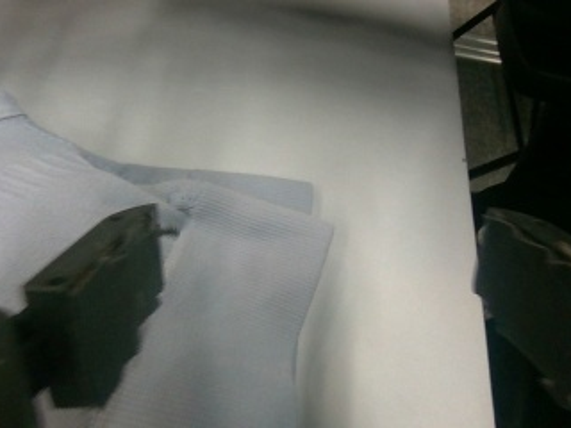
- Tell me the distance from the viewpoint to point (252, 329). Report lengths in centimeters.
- About 15.3 cm
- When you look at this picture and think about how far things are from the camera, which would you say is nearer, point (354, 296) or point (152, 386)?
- Point (152, 386)
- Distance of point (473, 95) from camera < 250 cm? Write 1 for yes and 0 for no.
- 1
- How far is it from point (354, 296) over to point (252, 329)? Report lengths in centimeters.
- About 4.6 cm
